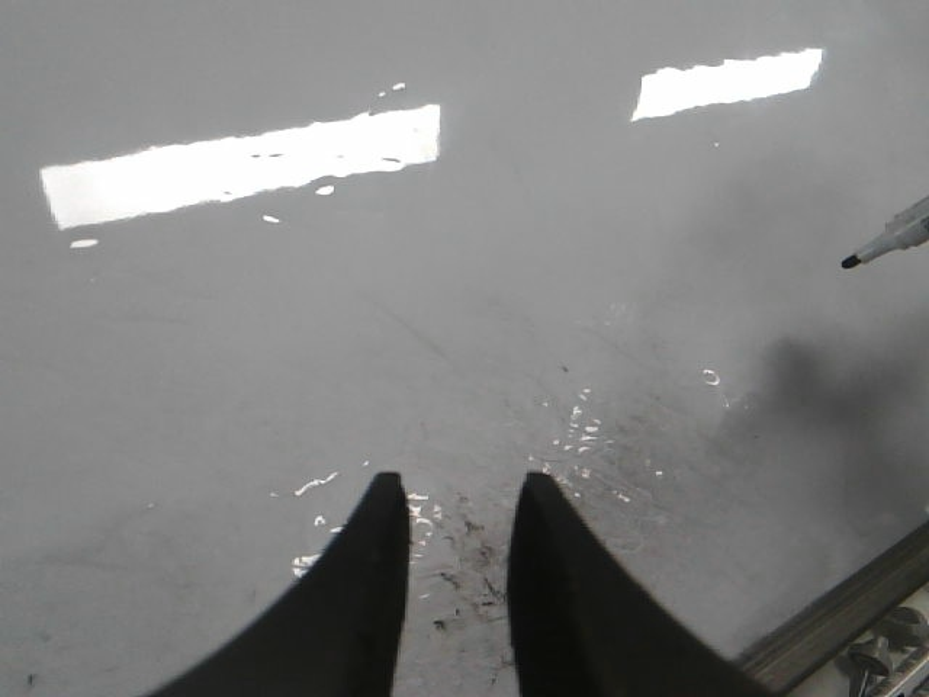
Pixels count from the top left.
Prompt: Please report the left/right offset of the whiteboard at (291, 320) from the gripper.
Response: 2.0 in left.

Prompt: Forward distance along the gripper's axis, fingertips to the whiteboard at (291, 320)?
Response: ~4.0 in.

